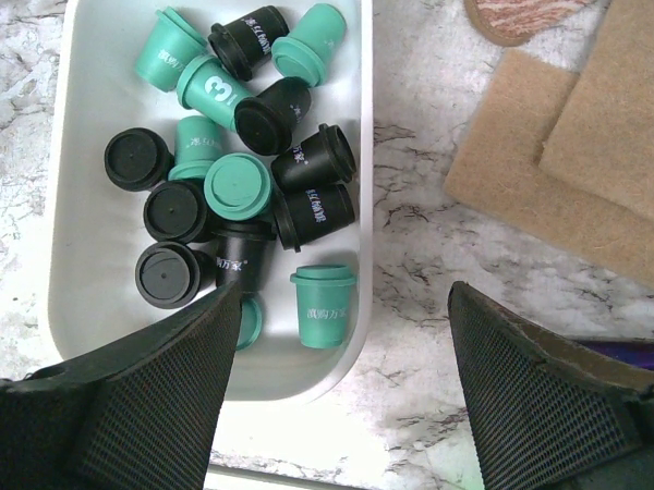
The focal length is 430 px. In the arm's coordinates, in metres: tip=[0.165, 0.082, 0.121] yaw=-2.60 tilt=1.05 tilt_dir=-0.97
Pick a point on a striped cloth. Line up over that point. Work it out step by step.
Striped cloth: pixel (509, 10)
Going straight down, the gripper lands at: (358, 303)
Gap right in the picture ≈ 0.093 m
Gap up in the picture ≈ 0.178 m
Picture right, in the arm's axes = (cos(yaw), sin(yaw)) = (cos(-2.60), sin(-2.60)) = (-0.857, -0.516)
Picture up, in the arm's axes = (-sin(yaw), cos(yaw)) = (0.516, -0.857)
Move = gap right * picture right + gap up * picture up = 0.093 * (-0.857, -0.516) + 0.178 * (0.516, -0.857) = (0.012, -0.201) m
Goal = tip + move = (0.165, 0.082) + (0.012, -0.201) = (0.177, -0.119) m
Length of the move = sqrt(0.012^2 + (-0.201)^2) = 0.201 m
Lined up to begin with (within 0.02 m)? 0.201 >= 0.02, so no
